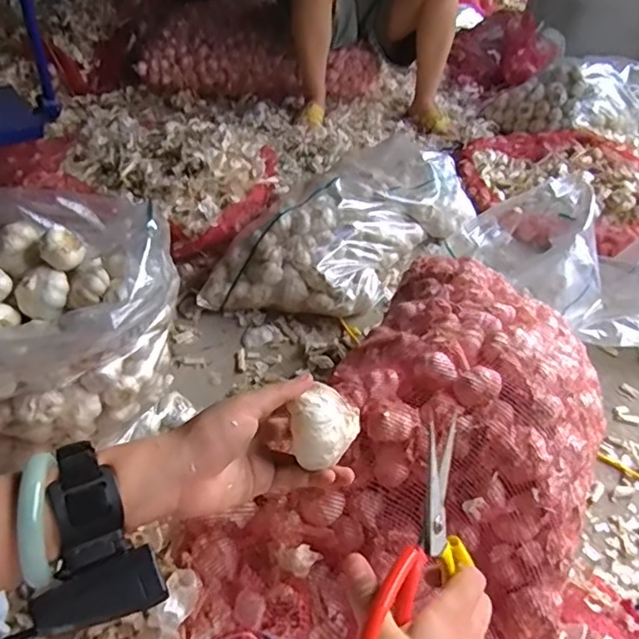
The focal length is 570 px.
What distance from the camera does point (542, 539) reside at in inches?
24.09

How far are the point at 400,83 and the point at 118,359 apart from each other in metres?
1.66

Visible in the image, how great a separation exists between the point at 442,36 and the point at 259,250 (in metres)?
1.04

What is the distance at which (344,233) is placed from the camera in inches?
45.74

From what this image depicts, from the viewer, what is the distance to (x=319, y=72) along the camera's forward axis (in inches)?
68.43

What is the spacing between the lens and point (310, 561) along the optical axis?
25.11 inches

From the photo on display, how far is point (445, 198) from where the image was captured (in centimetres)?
133.7

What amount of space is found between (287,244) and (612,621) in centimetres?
77.8

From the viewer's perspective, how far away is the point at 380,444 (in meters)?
0.70

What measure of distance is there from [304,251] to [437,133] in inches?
34.35

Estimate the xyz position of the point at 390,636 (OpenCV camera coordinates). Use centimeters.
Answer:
(4.0, 17.9, 32.4)

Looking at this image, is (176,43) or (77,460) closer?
(77,460)

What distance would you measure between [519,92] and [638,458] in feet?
4.16

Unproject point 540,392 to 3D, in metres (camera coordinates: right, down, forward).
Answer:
(0.262, 0.086, 0.678)

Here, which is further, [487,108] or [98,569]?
[487,108]

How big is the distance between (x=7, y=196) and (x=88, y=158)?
73.2cm

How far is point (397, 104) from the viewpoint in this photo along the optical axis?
190.1 centimetres

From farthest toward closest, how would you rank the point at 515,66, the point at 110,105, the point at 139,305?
the point at 515,66 → the point at 110,105 → the point at 139,305

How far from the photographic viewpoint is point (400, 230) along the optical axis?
1.23m

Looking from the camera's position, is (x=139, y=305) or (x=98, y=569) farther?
(x=139, y=305)

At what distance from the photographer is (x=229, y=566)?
71.6 centimetres

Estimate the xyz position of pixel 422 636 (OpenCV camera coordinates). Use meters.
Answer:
(0.059, 0.180, 0.326)

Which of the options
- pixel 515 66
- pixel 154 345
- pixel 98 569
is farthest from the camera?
pixel 515 66
